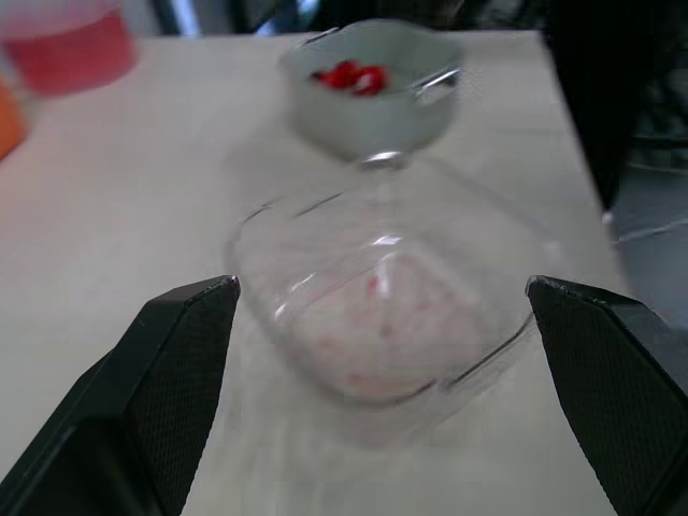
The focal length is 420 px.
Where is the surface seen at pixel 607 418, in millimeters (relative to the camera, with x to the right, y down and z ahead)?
(43, 26, 71)

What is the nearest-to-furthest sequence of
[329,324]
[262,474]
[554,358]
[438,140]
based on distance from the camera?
[554,358]
[262,474]
[329,324]
[438,140]

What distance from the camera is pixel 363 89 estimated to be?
1.482 ft

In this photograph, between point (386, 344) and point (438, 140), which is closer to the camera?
point (386, 344)

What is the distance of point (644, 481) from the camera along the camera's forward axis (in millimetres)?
63

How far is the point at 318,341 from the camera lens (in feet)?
0.922

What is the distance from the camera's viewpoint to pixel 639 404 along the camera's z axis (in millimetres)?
64

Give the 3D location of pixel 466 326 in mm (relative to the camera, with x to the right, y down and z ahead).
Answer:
(76, 44, 280)

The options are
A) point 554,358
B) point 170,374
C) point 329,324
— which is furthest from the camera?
point 329,324

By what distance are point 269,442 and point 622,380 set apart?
0.205 m

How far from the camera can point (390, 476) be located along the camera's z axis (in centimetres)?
22.0

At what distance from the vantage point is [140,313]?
73 mm

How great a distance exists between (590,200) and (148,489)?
15.34 inches

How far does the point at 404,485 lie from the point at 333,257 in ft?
0.542

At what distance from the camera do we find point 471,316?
0.285 meters

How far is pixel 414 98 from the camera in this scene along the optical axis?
37.4 cm

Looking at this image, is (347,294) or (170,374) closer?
(170,374)

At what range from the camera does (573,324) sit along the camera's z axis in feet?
0.270

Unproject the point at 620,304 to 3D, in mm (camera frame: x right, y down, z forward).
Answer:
(47, 8, 75)

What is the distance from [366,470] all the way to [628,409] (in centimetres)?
18.3

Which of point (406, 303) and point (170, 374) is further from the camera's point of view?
point (406, 303)

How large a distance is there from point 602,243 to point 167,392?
34.2 cm

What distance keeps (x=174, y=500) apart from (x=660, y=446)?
0.072 m
